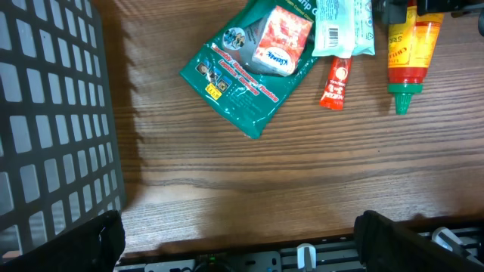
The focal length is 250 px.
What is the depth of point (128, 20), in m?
0.344
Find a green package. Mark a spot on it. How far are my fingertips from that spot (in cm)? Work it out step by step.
Where the fingertips would meet: pixel (240, 223), depth ≈ 9.5 cm
Green package: pixel (247, 68), depth ≈ 32.6 cm
Ahead = object depth - fingertip depth = 32.6 - 9.5 = 23.1 cm
Right of the fingertips ≈ 0.8 cm
Down from the fingertips ≈ -12.5 cm
Distance = √(ahead² + right² + down²) = √(23.1² + 0.8² + (-12.5)²) = 26.3 cm
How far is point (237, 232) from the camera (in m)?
0.378
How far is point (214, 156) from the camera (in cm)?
36.5
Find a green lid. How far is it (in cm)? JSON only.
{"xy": [404, 90], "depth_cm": 32.1}
